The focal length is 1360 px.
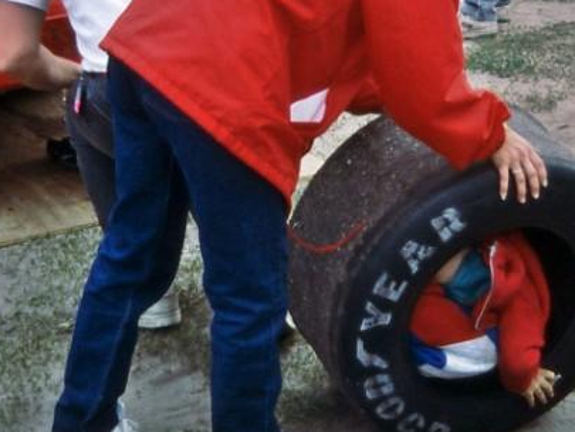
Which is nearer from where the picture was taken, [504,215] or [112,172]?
[504,215]

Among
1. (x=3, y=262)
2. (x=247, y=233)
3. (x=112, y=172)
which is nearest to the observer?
(x=247, y=233)

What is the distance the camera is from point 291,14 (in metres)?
2.49

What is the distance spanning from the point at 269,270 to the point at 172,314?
1.02 meters

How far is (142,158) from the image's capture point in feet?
8.90

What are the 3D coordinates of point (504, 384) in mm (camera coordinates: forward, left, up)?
(3031, -484, -374)

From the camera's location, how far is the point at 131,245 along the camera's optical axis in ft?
9.22

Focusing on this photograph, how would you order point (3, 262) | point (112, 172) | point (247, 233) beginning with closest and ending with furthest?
1. point (247, 233)
2. point (112, 172)
3. point (3, 262)

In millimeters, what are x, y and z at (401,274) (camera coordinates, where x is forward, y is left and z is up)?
(2820, -235, -122)

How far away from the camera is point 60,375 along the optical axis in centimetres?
340

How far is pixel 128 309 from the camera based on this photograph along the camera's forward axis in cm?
288

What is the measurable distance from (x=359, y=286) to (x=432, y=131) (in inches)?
15.9

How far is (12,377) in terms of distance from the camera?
11.2ft

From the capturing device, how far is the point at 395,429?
117 inches

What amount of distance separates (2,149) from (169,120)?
235 centimetres

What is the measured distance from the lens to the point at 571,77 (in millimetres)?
5346

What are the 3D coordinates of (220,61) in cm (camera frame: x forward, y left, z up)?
(246, 12, 28)

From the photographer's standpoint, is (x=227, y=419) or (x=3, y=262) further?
(x=3, y=262)

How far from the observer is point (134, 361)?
3481 millimetres

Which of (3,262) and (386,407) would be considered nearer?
(386,407)

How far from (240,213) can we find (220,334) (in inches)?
10.4

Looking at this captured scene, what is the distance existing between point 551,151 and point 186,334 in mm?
1176

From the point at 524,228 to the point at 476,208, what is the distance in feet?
0.61
